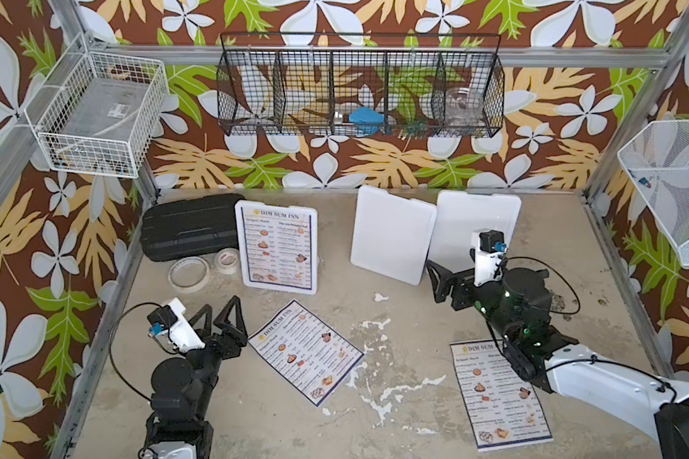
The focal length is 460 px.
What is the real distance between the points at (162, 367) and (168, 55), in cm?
62.9
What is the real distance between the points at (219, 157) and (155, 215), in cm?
21.8
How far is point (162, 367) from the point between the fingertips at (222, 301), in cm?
19.5
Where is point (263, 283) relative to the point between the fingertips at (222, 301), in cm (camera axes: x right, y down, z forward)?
3.7, -1.2, 20.0
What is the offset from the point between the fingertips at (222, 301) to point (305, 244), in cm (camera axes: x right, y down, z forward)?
13.7, -10.0, 12.7
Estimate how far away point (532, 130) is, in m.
1.128
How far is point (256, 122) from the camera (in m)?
1.114
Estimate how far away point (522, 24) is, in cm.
91.9
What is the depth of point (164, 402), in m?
0.621
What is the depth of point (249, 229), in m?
0.954
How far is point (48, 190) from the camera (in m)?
0.848
